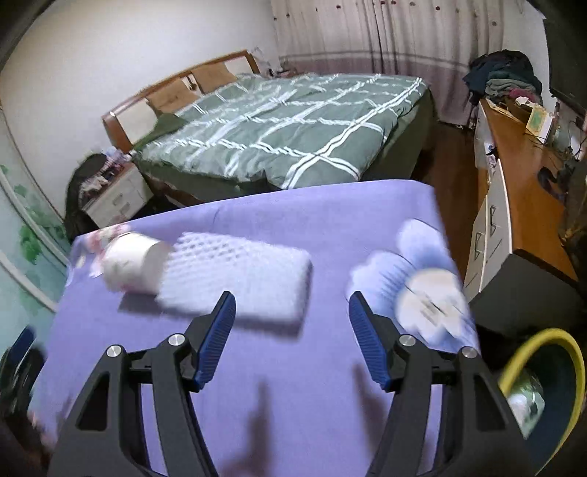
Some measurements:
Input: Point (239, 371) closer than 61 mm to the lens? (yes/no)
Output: no
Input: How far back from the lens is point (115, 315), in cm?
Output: 20.9 cm
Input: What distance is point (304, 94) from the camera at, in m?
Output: 1.231 m
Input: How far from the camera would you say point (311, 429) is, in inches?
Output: 4.4 in
